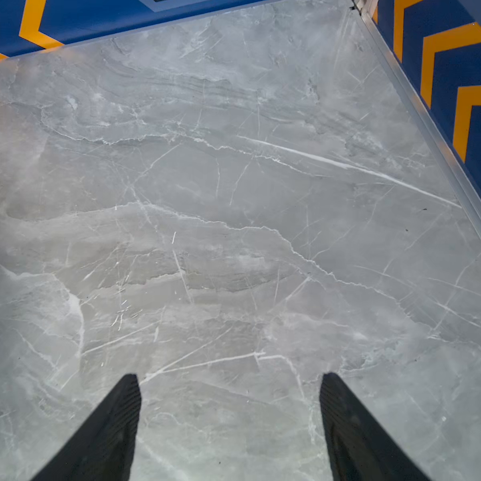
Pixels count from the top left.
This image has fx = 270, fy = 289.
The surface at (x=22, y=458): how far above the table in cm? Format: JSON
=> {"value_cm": 0.0}
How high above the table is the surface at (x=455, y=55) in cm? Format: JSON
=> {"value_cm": 1.5}
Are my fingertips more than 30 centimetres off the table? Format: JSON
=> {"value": false}
